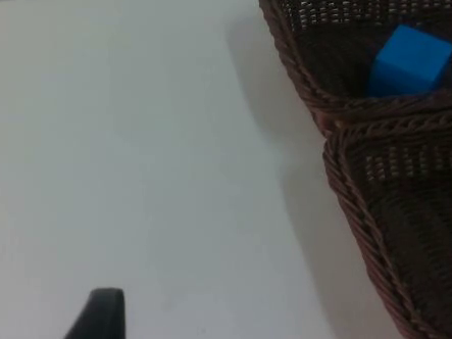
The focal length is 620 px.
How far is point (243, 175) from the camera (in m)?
0.530
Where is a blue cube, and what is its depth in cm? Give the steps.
Pixel: (411, 59)
Edges: (376, 55), (439, 81)
Apparent size = √((439 - 376)² + (81 - 55)²) = 68 px
Physical size ≈ 5.3 cm
Depth = focal length × physical size / apparent size = 620 × 5.3 / 68 = 48.3 cm
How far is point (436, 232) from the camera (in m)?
0.471
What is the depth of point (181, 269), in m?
0.472
